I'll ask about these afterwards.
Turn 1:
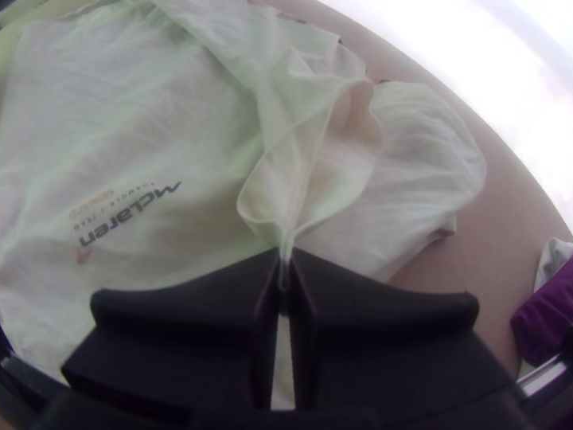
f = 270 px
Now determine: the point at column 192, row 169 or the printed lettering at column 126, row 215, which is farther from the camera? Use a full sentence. Between the point at column 192, row 169 and the printed lettering at column 126, row 215, the greater distance from the camera belongs to the point at column 192, row 169.
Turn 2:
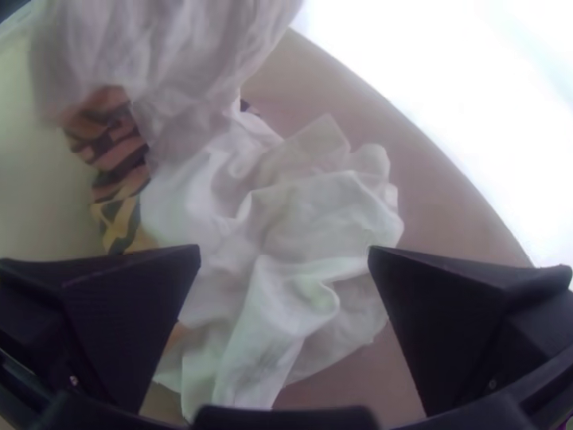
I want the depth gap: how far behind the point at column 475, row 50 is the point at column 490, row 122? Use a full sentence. The point at column 490, row 122 is farther from the camera than the point at column 475, row 50 by 6.2 centimetres.
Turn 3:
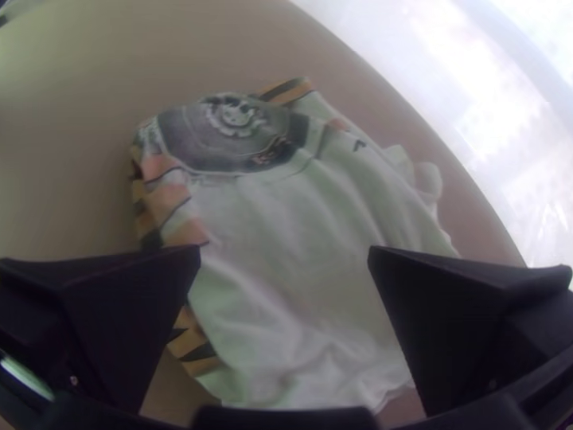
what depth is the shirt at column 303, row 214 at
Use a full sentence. From where the picture was taken, the shirt at column 303, row 214 is about 17.8 centimetres away.
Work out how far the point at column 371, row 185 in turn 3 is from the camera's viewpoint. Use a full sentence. Seen from the camera, the point at column 371, row 185 in turn 3 lies at a depth of 18.5 centimetres.
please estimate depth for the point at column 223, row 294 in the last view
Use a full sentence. By my estimate, the point at column 223, row 294 in the last view is 14.0 centimetres from the camera.
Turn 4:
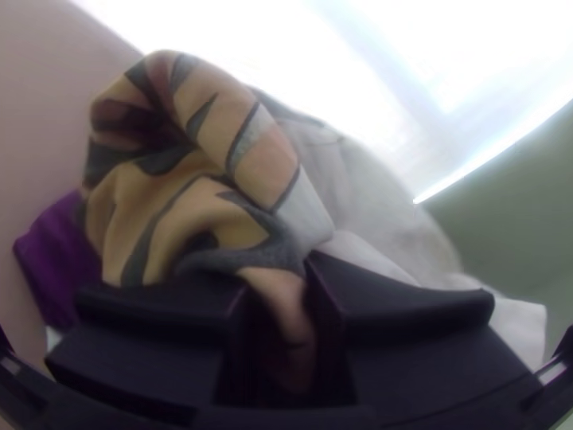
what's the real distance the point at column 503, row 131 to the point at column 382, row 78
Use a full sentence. The 3D distance between the point at column 503, row 131 and the point at column 382, row 78 comes to 30.0 centimetres.
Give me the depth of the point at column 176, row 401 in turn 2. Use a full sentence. The point at column 176, row 401 in turn 2 appears at a camera distance of 17.9 centimetres.
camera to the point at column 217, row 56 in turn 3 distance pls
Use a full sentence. From where the picture was taken, the point at column 217, row 56 in turn 3 is about 29.2 centimetres away.
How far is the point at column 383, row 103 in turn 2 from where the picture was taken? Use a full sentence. Measured from the camera, the point at column 383, row 103 in turn 2 is 32.3 centimetres away.
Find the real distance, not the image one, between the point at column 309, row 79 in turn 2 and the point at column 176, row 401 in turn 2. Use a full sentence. A straight line from the point at column 309, row 79 in turn 2 to the point at column 176, row 401 in turn 2 would be 38.2 centimetres long.
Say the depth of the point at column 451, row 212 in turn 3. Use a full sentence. The point at column 451, row 212 in turn 3 is at a depth of 28.6 centimetres.
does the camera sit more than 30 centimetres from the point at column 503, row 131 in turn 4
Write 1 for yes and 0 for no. 1
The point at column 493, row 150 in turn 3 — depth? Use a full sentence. The range from the camera to the point at column 493, row 150 in turn 3 is 44.6 centimetres.
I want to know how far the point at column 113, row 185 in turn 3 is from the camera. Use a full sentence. The depth of the point at column 113, row 185 in turn 3 is 20.6 centimetres.
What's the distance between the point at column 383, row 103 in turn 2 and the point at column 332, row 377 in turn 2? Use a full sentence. Measured in 3D, the distance from the point at column 383, row 103 in turn 2 to the point at column 332, row 377 in turn 2 is 32.2 centimetres.
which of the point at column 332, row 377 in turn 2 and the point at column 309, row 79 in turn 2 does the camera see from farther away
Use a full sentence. Comparing the point at column 332, row 377 in turn 2 with the point at column 309, row 79 in turn 2, the object at greater depth is the point at column 309, row 79 in turn 2.
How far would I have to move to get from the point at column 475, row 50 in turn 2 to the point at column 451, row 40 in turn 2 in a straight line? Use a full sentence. From the point at column 475, row 50 in turn 2 to the point at column 451, row 40 in turn 2 it is 5.1 centimetres.
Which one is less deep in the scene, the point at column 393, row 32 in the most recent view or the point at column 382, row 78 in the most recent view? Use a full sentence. Out of the point at column 393, row 32 in the most recent view and the point at column 382, row 78 in the most recent view, closest to the camera is the point at column 393, row 32 in the most recent view.
